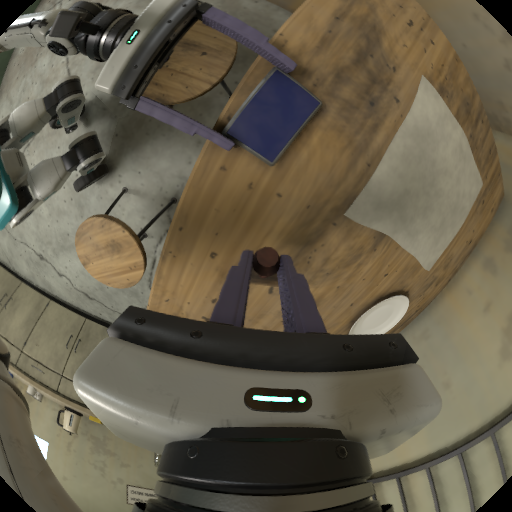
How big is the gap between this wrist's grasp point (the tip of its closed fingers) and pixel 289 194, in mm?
116

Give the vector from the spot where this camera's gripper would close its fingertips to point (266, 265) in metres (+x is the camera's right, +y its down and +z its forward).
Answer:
(-0.001, 0.001, -0.026)

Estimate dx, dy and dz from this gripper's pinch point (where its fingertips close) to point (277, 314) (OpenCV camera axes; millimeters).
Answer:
(35, 115, 203)

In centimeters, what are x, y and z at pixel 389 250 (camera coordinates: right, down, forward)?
(26.8, -1.1, 34.7)

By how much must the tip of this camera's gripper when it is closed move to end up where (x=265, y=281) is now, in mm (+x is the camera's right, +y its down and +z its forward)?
(1, 22, 25)

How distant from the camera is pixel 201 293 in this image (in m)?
0.35

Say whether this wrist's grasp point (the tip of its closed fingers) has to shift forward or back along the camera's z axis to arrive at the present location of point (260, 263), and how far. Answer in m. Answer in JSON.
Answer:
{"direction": "back", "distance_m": 0.026}

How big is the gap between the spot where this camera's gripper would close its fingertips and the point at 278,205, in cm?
10.5

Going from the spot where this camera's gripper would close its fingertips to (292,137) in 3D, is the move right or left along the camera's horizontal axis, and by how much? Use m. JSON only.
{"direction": "right", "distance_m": 0.034}

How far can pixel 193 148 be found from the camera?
84.5cm

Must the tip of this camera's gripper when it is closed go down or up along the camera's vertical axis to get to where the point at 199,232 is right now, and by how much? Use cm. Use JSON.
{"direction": "up", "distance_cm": 4.2}

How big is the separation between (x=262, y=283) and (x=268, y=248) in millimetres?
62

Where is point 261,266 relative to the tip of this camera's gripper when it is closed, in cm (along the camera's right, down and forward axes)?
(-0.5, 0.2, -2.5)

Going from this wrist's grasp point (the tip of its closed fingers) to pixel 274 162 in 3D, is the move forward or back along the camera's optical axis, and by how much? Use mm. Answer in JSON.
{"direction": "forward", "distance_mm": 22}

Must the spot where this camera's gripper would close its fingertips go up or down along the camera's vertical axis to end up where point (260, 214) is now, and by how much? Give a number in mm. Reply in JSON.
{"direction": "up", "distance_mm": 66}

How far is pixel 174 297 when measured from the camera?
0.35 m

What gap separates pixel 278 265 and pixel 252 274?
52mm

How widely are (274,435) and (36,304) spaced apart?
2.26 meters

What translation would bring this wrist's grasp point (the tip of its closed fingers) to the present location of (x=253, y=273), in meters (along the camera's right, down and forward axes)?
(-0.013, 0.013, 0.027)

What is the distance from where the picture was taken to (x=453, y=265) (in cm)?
42.0
